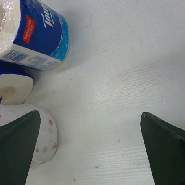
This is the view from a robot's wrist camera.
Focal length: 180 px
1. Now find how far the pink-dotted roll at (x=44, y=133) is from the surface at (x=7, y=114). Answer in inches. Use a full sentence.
Between the surface at (x=7, y=114) and the pink-dotted roll at (x=44, y=133), the distance is 2.7 in.
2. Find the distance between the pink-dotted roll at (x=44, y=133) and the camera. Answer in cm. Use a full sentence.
The distance from the camera to the pink-dotted roll at (x=44, y=133) is 28.8 cm.
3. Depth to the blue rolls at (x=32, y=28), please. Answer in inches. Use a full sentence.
The z-distance from the camera to the blue rolls at (x=32, y=28) is 9.2 in.
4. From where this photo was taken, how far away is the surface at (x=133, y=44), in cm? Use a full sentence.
In camera coordinates, the surface at (x=133, y=44) has a depth of 26.5 cm.
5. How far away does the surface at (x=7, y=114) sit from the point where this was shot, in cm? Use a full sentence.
From the viewpoint of this photo, the surface at (x=7, y=114) is 24.6 cm away.
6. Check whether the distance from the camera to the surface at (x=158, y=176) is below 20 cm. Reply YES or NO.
YES
